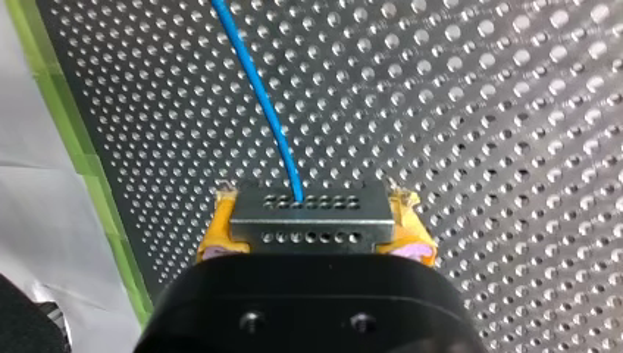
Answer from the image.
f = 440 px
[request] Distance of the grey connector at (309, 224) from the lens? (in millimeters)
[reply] 112 mm.
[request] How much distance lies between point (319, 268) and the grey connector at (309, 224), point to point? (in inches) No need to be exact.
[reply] 1 in.
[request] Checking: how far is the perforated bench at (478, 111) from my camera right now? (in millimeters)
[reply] 298 mm.
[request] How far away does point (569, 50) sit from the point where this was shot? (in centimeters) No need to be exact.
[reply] 26 cm.
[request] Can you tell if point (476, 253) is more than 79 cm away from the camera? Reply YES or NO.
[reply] NO.
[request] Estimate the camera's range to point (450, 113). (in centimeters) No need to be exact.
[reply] 31 cm.
